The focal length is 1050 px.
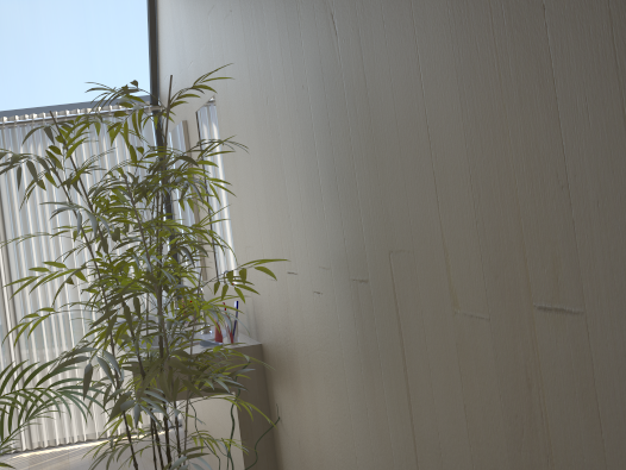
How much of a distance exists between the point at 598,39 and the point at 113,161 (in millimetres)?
5383

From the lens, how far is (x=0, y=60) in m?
16.4

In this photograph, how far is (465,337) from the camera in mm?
2097

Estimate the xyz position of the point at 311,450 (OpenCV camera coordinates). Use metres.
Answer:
(-0.01, 0.73, 3.63)

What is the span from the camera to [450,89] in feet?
6.55

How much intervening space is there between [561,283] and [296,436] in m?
2.29

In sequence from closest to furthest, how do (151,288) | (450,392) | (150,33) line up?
(450,392)
(151,288)
(150,33)

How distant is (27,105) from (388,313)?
48.7 ft

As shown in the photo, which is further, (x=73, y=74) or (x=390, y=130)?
(x=73, y=74)

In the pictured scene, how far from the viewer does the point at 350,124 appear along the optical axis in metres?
2.66

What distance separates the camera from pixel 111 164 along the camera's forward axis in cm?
661

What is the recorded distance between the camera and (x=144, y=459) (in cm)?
596

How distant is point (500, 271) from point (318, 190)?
1.22 m

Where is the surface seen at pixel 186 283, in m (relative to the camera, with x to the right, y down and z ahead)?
(-0.80, 0.31, 6.59)

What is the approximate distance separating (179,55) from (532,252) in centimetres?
407

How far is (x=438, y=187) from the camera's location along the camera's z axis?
2126mm

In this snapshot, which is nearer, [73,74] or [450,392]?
[450,392]

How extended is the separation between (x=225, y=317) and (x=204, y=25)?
1973 mm

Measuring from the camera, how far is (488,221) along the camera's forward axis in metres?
1.91

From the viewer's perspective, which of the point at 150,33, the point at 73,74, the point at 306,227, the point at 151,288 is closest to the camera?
the point at 151,288

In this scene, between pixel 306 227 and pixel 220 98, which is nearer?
pixel 306 227

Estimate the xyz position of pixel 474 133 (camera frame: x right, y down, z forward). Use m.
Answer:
(0.29, -0.18, 1.92)

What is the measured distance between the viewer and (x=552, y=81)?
1.61 metres
